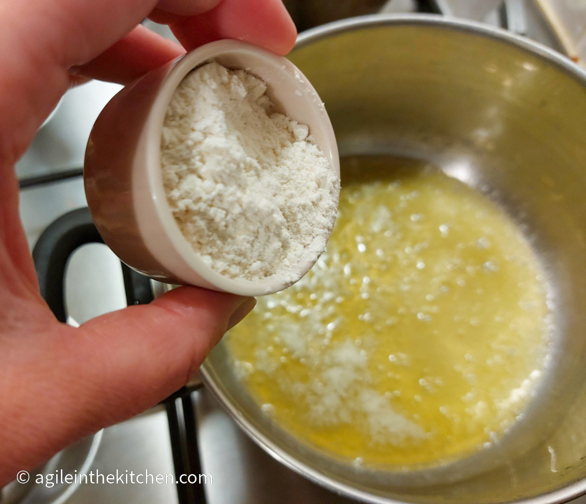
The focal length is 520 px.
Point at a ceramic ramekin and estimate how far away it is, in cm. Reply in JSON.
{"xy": [142, 174], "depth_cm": 10.1}
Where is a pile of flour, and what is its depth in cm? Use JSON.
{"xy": [245, 178], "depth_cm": 11.1}
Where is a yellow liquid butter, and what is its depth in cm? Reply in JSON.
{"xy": [402, 323], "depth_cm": 22.1}
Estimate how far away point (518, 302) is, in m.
0.24
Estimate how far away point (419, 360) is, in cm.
21.4
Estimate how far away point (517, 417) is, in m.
0.21
